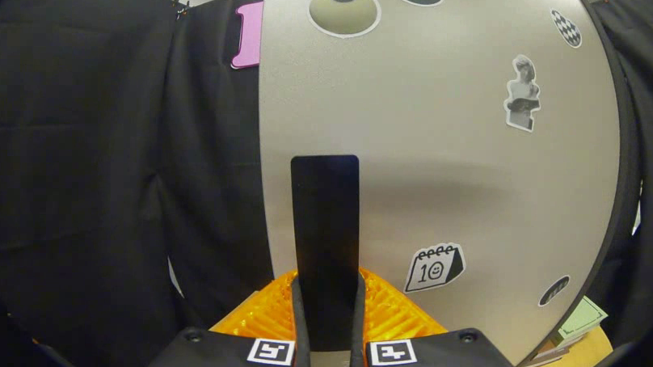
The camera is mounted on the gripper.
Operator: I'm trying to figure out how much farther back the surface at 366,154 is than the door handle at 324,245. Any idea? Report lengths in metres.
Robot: ~0.022 m
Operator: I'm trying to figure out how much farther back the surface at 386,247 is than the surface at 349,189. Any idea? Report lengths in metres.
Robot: ~0.036 m
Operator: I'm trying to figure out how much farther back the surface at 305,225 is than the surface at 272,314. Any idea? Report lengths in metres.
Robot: ~0.024 m
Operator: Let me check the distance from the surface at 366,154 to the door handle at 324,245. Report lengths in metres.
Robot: ~0.062 m
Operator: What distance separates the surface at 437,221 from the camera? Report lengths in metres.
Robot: ~0.154 m
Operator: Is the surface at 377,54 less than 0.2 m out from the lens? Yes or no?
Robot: yes
